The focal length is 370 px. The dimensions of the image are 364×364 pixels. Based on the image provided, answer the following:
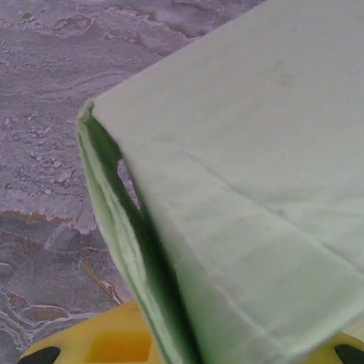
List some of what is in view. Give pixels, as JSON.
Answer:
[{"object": "paper box", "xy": [308, 133]}]

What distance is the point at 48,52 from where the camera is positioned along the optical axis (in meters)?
0.195

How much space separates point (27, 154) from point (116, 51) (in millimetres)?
69

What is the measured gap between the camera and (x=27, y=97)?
183 millimetres

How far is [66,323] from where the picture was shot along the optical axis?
13.5 centimetres

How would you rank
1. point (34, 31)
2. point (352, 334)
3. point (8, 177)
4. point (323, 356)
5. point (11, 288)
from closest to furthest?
point (323, 356)
point (352, 334)
point (11, 288)
point (8, 177)
point (34, 31)

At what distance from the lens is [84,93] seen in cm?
18.0

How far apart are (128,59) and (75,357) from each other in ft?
0.506

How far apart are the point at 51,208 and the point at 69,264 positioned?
26 millimetres

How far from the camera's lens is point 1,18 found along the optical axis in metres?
0.211

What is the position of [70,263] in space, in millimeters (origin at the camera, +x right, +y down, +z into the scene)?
(-43, 31, 144)

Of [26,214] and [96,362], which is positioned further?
[26,214]

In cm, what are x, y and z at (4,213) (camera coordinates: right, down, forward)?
(-7.5, 1.3, 15.7)

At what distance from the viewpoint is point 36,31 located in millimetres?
203

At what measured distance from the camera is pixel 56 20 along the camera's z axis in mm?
205

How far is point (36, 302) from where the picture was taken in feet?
0.458
